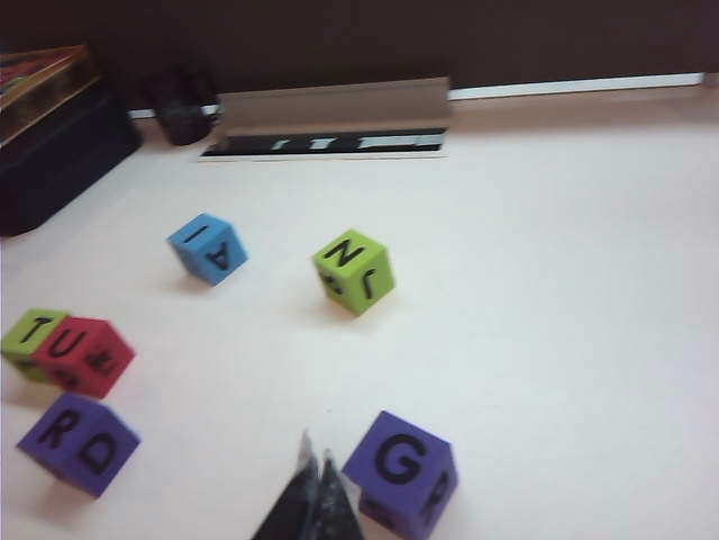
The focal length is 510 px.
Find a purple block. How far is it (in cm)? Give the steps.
Position in the image: (79, 439)
Endpoints: (44, 414), (118, 469)
Size in the image = √((118 − 44)² + (469 − 414)²) = 92 px
Actual size ≈ 6.9 cm
Depth = focal length × actual size ÷ size in the image = 510 × 6.9 ÷ 92 = 38.2 cm
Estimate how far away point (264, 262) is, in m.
0.562
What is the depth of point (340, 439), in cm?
38.3
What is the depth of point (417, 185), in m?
0.612
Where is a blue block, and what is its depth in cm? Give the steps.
Position in the image: (206, 244)
Endpoints: (191, 222), (228, 274)
Size in the image = √((228 − 191)² + (274 − 222)²) = 64 px
Actual size ≈ 6.8 cm
Depth = focal length × actual size ÷ size in the image = 510 × 6.8 ÷ 64 = 54.2 cm
